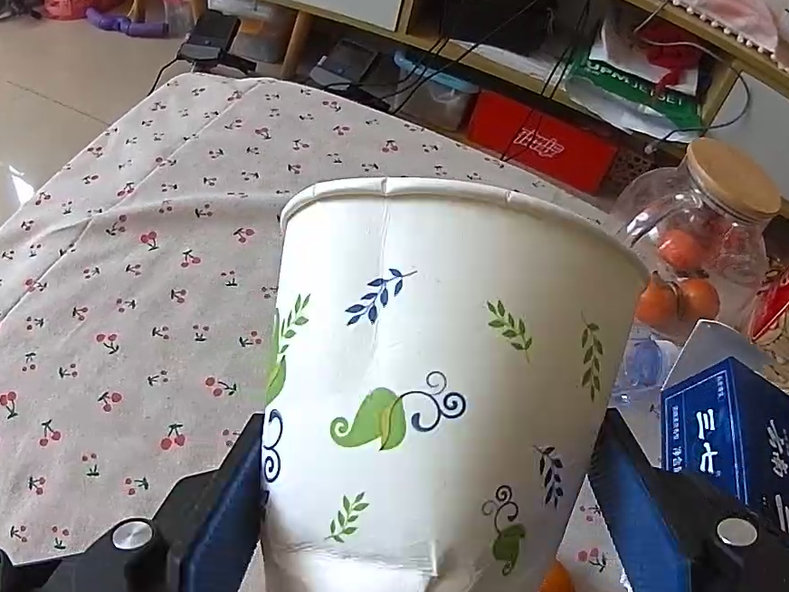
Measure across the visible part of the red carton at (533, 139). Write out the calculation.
Actual size ~ 28.2 cm
Opposite edges: (472, 113), (606, 170)
Size in the image = sqrt((606 - 472)**2 + (170 - 113)**2) = 146 px
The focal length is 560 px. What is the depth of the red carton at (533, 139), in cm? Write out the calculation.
Distance = focal length * actual size / size in the image = 560 * 28.2 / 146 = 108.2 cm
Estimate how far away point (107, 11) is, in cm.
114.8
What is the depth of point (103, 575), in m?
0.06
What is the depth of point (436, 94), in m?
1.02
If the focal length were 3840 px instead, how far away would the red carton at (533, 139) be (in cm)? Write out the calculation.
Distance = focal length * actual size / size in the image = 3840 * 28.2 / 146 = 741.7 cm
